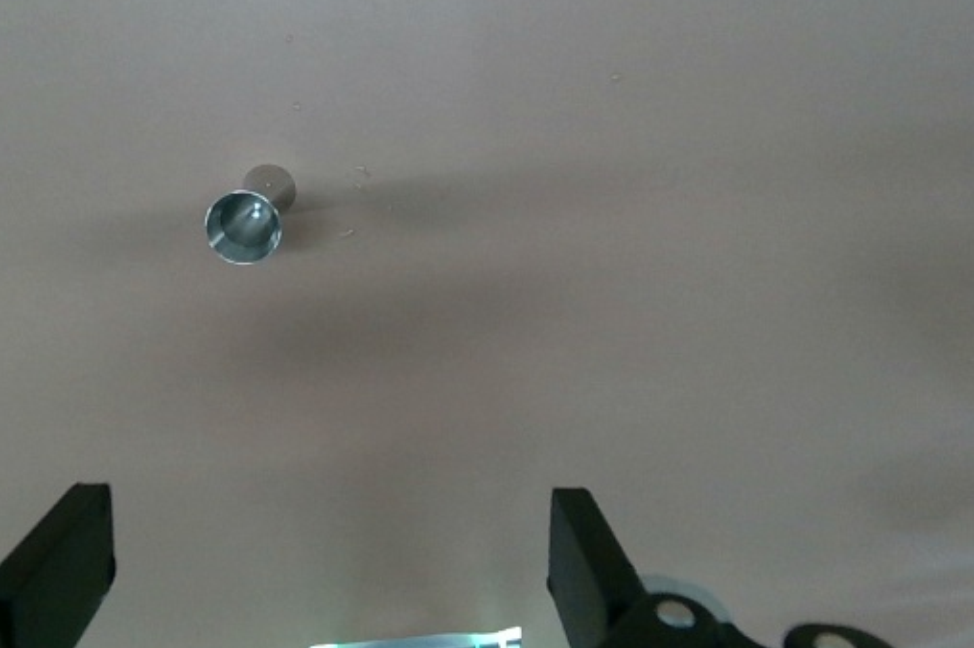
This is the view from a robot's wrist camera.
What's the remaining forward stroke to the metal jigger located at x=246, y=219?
328 mm
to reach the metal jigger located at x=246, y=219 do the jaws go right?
no
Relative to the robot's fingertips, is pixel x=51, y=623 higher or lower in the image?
lower
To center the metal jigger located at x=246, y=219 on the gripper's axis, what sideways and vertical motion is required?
80 mm left and 32 mm up
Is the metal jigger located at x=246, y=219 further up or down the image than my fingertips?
up
